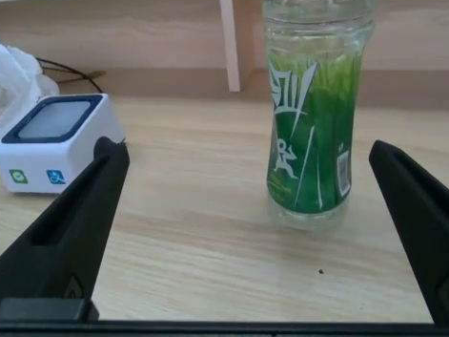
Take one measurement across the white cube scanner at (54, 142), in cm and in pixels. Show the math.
True size ≈ 14.7 cm
Edge pixels: (4, 184), (109, 98)
Apparent size = √((109 − 4)² + (184 − 98)²) = 136 px
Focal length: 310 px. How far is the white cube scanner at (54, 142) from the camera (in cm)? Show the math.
Distance from the camera = focal length × true size ÷ apparent size = 310 × 14.7 ÷ 136 = 33.5 cm
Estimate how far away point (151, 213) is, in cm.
30.2
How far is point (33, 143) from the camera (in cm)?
31.6
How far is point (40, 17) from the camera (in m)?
0.660
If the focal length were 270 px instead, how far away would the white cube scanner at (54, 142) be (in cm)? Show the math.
Distance from the camera = focal length × true size ÷ apparent size = 270 × 14.7 ÷ 136 = 29.2 cm
